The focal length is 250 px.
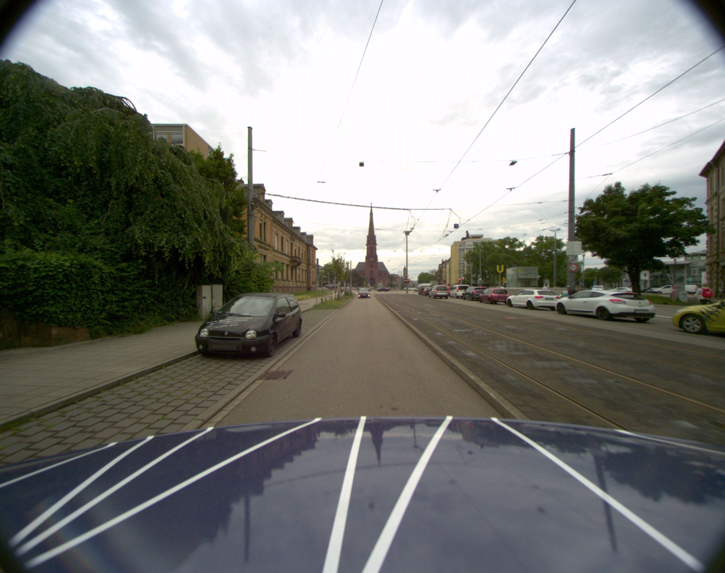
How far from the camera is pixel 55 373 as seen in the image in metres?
4.52

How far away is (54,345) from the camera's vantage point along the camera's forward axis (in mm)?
5695

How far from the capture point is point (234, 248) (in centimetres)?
991

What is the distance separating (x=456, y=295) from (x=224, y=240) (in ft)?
99.7

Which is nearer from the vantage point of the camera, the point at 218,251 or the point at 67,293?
the point at 67,293

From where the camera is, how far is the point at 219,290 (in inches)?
455

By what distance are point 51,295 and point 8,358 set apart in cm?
143

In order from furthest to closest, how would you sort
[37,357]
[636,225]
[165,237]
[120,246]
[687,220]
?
[687,220]
[636,225]
[165,237]
[120,246]
[37,357]

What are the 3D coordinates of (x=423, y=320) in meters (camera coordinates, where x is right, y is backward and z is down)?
(2.70, -11.50, 1.42)

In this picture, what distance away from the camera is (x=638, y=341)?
23.0 ft

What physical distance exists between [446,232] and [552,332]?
12451 millimetres

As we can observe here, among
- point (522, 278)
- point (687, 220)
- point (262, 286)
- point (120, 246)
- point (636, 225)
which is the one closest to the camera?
point (120, 246)

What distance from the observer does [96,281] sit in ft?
21.0

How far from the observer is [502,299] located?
2228cm

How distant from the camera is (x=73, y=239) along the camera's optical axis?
694 cm

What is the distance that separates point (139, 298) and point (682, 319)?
689 inches

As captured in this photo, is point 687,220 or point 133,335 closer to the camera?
point 133,335

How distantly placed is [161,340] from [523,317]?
581 inches

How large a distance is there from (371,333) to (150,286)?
7.35 meters

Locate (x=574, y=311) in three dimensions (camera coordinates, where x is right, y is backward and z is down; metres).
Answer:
(10.93, -13.24, 1.16)

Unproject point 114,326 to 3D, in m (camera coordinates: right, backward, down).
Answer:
(-6.93, -7.07, 1.03)

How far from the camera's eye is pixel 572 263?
18642 mm

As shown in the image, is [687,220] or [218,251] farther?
[687,220]
